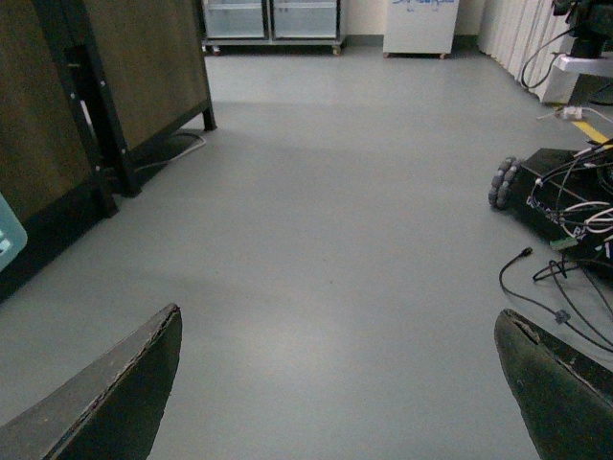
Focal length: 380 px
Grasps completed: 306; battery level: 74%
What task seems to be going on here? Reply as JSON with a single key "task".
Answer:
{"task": "unclear; the gripper is open and holding nothing above the floor"}
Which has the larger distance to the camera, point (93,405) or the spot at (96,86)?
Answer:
the spot at (96,86)
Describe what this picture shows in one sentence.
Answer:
An open gripper with two dark fingers faces a wide grey floor, with brown panels on the left, a tangle of cables on a black object on the right, and white units along the back.
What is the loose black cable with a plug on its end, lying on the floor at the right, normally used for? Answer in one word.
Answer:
Connecting
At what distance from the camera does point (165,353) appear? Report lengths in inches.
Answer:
3.4 inches
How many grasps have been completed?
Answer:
306 grasps have been completed.
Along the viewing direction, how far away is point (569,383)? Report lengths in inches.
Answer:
2.9 inches
